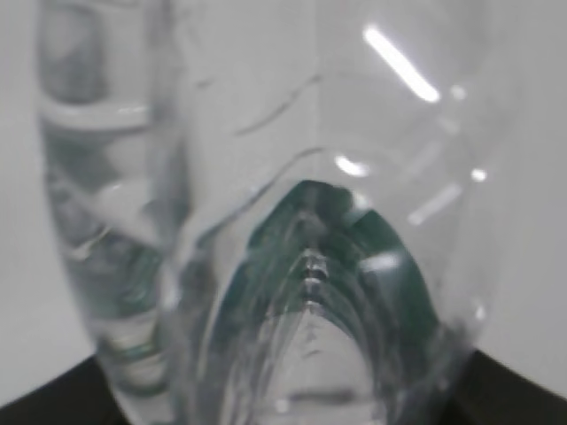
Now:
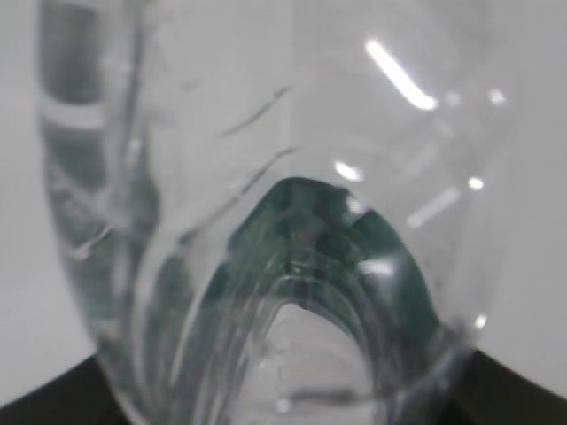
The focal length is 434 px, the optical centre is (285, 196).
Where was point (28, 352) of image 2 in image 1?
[55, 365]
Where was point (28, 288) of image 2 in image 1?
[52, 301]
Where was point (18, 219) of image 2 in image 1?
[38, 234]
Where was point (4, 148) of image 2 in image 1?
[22, 166]
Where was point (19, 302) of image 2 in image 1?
[43, 316]
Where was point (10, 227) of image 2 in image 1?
[31, 242]
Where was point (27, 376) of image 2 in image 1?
hidden
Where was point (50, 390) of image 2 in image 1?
on the gripper
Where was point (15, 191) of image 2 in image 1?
[35, 208]
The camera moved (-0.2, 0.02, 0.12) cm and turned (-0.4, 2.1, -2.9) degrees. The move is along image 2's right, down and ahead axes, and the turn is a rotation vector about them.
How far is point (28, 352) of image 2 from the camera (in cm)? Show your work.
Same point in image 1: (55, 365)
Lens distortion: small
Without the rotation = (55, 365) rotated by (0.4, -2.1, 2.9) degrees = (26, 353)
Disparity in x = 26 - 28 = -2 px, too small to triangulate
Depth by eye ≈ 30.8 cm
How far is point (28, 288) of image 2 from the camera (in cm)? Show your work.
Same point in image 1: (52, 301)
Lens distortion: small
Without the rotation = (52, 301) rotated by (0.4, -2.1, 2.9) degrees = (26, 287)
Disparity in x = 26 - 28 = -2 px, too small to triangulate
Depth by eye ≈ 29.7 cm
